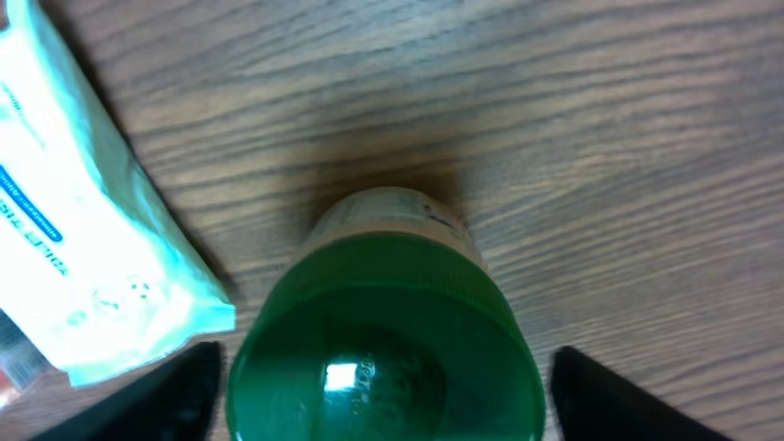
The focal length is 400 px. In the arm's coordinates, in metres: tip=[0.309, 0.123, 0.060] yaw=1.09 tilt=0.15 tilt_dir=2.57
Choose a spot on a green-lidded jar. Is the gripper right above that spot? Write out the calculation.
Green-lidded jar: at (385, 354)
Spot straight below the gripper: (387, 365)
Gap right in the picture ≈ -0.001 m
Gap up in the picture ≈ 0.017 m
Picture right, in the arm's axes = (cos(yaw), sin(yaw)) = (cos(1.09), sin(1.09)) = (0.462, 0.887)
Picture up, in the arm's axes = (-sin(yaw), cos(yaw)) = (-0.887, 0.462)
Move = gap right × picture right + gap up × picture up = -0.001 × (0.462, 0.887) + 0.017 × (-0.887, 0.462) = (-0.016, 0.007) m
Goal = tip + move = (0.309, 0.123) + (-0.016, 0.007) = (0.293, 0.130) m
Distance to move = √((-0.016)² + 0.007²) = 0.017 m
Lined up (within 0.02 m)? 0.017 < 0.02, so yes
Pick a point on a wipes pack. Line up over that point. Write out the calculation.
Wipes pack: at (113, 293)
Spot straight below the gripper: (387, 365)
Gap right in the picture ≈ -0.101 m
Gap up in the picture ≈ -0.007 m (measured parallel to the ground, though from here the point appears above the landing spot)
Picture right, in the arm's axes = (cos(yaw), sin(yaw)) = (cos(1.09), sin(1.09)) = (0.462, 0.887)
Picture up, in the arm's axes = (-sin(yaw), cos(yaw)) = (-0.887, 0.462)
Move = gap right × picture right + gap up × picture up = -0.101 × (0.462, 0.887) + (-0.007) × (-0.887, 0.462) = (-0.040, -0.093) m
Goal = tip + move = (0.309, 0.123) + (-0.040, -0.093) = (0.269, 0.030) m
Distance to move = √((-0.040)² + (-0.093)²) = 0.101 m
Lined up to begin with (within 0.02 m)? 0.101 ≥ 0.02, so no
